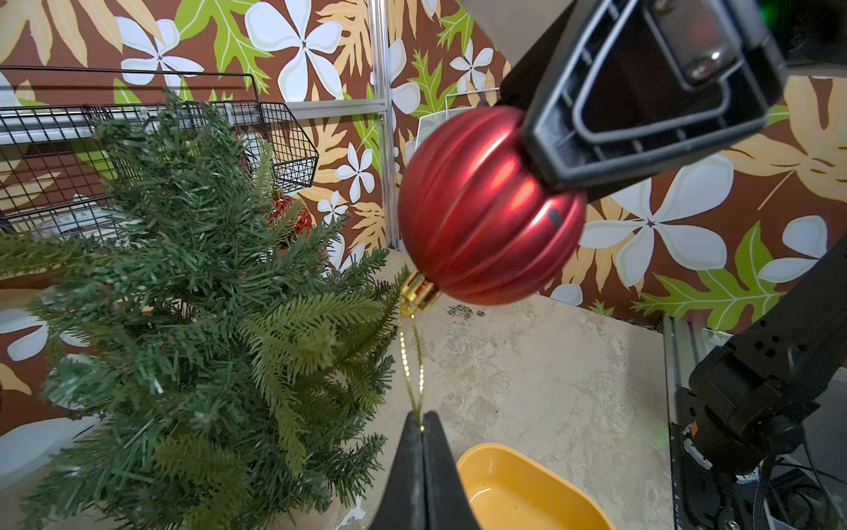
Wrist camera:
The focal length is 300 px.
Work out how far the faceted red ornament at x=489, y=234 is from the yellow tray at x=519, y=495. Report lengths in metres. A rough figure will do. Roughly 0.39 metres.
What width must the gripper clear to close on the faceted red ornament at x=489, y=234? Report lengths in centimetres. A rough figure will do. I'd put it at 4 centimetres.
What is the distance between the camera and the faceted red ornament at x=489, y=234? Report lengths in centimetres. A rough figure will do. I'd estimate 7 centimetres.
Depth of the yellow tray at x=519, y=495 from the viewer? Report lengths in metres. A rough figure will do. Roughly 0.34 metres.
